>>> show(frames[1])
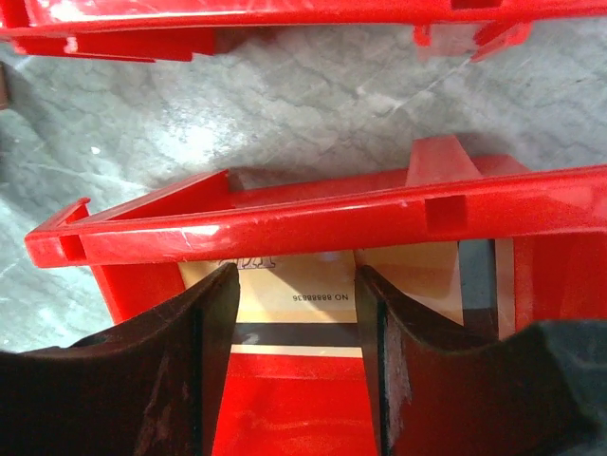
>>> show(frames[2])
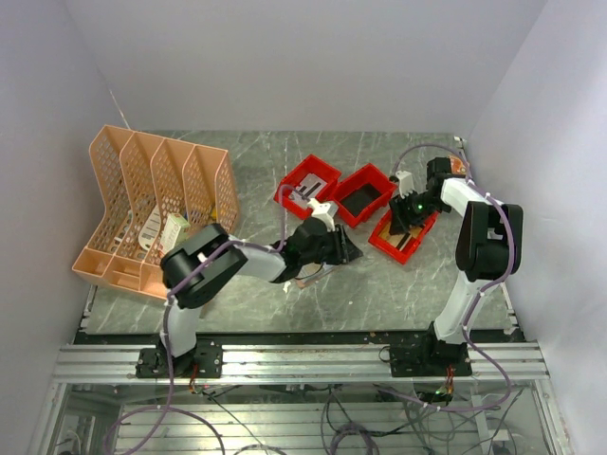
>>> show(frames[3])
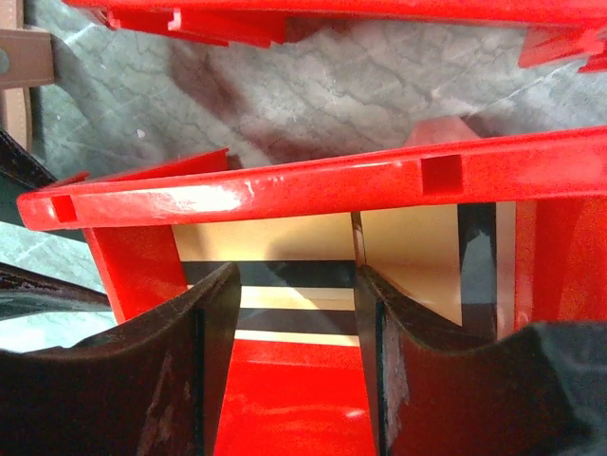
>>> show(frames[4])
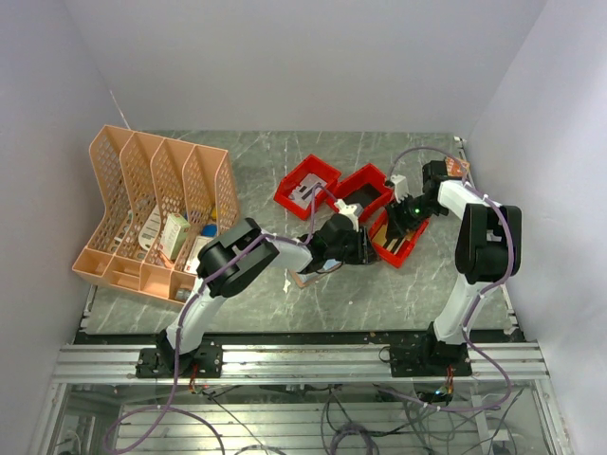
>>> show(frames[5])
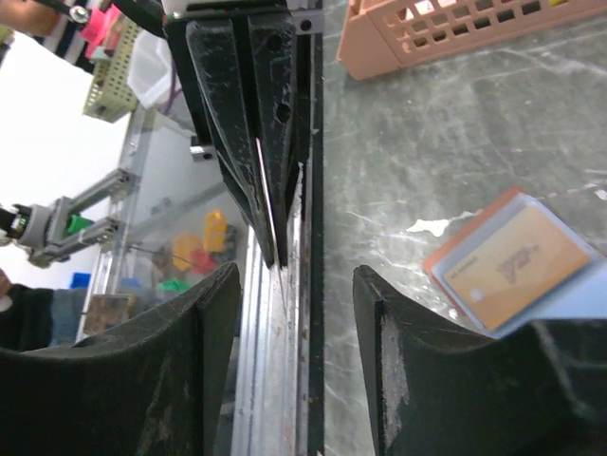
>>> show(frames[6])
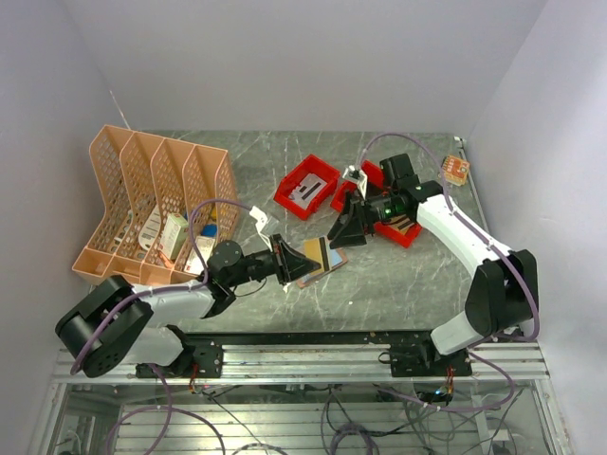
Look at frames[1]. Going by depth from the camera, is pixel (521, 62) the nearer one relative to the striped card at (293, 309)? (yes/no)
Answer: yes
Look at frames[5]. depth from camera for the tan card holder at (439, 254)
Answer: 32.3 centimetres
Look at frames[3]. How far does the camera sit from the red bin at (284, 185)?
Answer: 8.0 centimetres
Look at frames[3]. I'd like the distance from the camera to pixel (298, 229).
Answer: 16.0 centimetres
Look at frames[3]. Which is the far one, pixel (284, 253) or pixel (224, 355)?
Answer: pixel (284, 253)
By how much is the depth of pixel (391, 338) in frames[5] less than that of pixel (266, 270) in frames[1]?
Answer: 8.9 centimetres
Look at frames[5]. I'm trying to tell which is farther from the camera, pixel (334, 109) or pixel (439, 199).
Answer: pixel (334, 109)
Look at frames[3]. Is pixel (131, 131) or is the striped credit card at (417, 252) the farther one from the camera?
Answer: pixel (131, 131)
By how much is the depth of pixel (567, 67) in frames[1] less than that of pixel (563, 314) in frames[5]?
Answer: 13.7 centimetres
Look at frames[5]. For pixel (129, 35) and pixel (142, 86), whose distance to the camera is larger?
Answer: pixel (129, 35)
